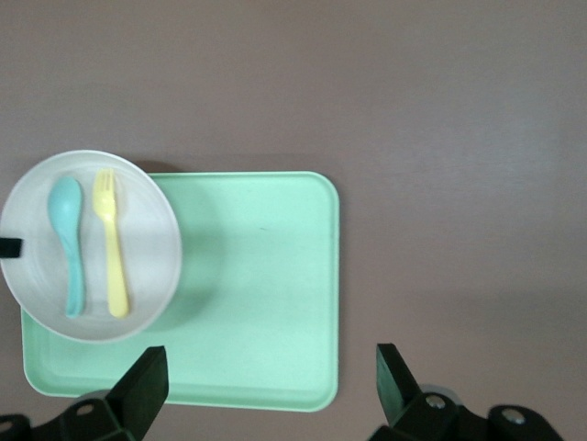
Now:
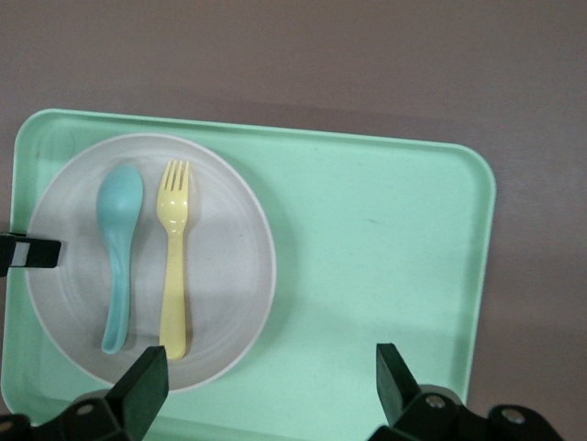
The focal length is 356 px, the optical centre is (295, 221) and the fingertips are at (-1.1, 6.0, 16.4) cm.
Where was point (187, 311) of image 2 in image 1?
[126, 281]
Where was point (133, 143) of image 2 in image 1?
[69, 160]
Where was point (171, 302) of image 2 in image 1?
[113, 276]
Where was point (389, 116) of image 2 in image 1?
[265, 156]
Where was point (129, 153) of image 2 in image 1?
[68, 168]
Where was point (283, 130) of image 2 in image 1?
[197, 173]
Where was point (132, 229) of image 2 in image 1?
[77, 223]
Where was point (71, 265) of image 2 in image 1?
[36, 255]
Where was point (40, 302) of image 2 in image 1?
[18, 286]
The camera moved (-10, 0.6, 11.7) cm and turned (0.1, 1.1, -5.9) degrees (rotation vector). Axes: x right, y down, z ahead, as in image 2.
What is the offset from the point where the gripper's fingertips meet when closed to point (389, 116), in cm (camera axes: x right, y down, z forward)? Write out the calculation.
Match in image 1: (265, 156)
Lens distortion: small
Without the rotation = (265, 156) rotated by (-0.1, -1.1, 5.9) degrees = (265, 153)
Parallax in x = 265 - 389 = -124 px
Pixels from centre = 265 - 295 = -30 px
Depth = (focal length × move right - pixels from centre × move ahead) / parallax = (356 × (-10) - (-30) × 11.7) / (-124) = (-3560 - (-351)) / (-124) = -3209 / (-124) = 25.9 cm
Right of the camera = (x - centre x) × depth / focal length = (389 - 295) × 25.9 / 356 = 6.8 cm
Down from the camera = (y - centre y) × depth / focal length = (116 - 221) × 25.9 / 356 = -7.6 cm
Offset = (right, down, depth) - fingertips = (6.8, -7.6, 25.9) - (-1.1, 6.0, 16.4) = (7.9, -13.6, 9.5) cm
Would the fingertips close on that exact spot? no
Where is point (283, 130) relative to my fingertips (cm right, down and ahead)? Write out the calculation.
Match in image 1: (197, 173)
Lens distortion: small
Without the rotation = (197, 173) rotated by (-0.1, -1.1, 5.9) degrees = (195, 163)
Parallax in x = 195 - 283 = -88 px
Pixels from centre = 195 - 295 = -100 px
Depth = (focal length × move right - pixels from centre × move ahead) / parallax = (356 × (-10) - (-100) × 11.7) / (-88) = (-3560 - (-1170)) / (-88) = -2390 / (-88) = 27.2 cm
Right of the camera = (x - centre x) × depth / focal length = (283 - 295) × 27.2 / 356 = -0.9 cm
Down from the camera = (y - centre y) × depth / focal length = (130 - 221) × 27.2 / 356 = -7.0 cm
Offset = (right, down, depth) - fingertips = (-0.9, -7.0, 27.2) - (-1.1, 6.0, 16.4) = (0.2, -13.0, 10.8) cm
Would the fingertips close on that exact spot? no
